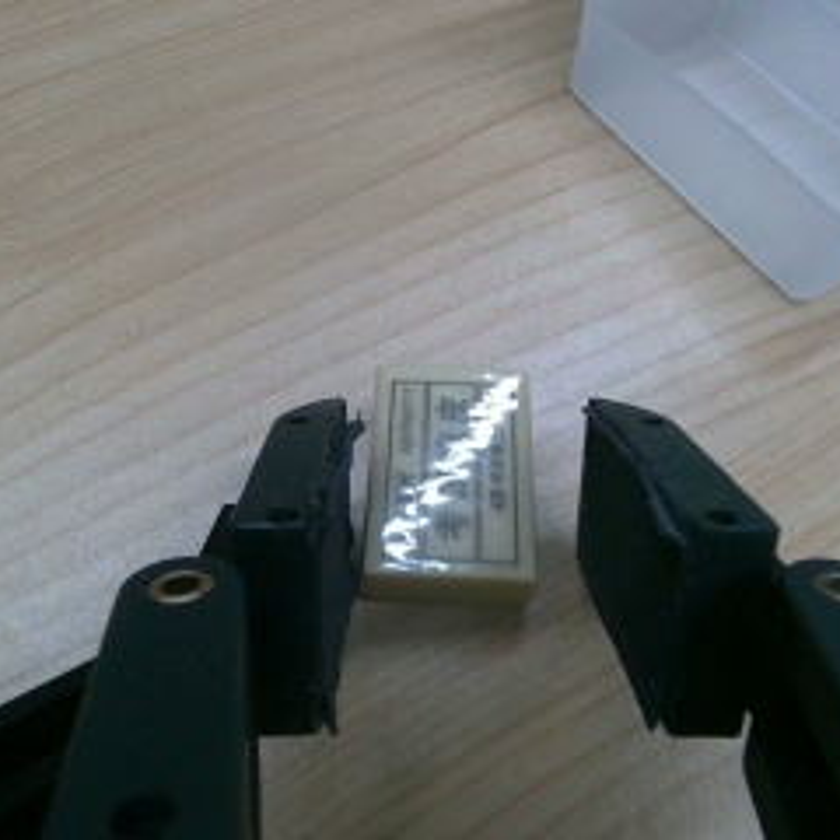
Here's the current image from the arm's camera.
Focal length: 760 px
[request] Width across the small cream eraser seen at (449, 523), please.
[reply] Approximately 1.9 centimetres
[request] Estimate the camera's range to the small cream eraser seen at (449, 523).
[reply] Approximately 9.5 centimetres
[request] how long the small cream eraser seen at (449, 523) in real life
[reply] Approximately 3.1 centimetres
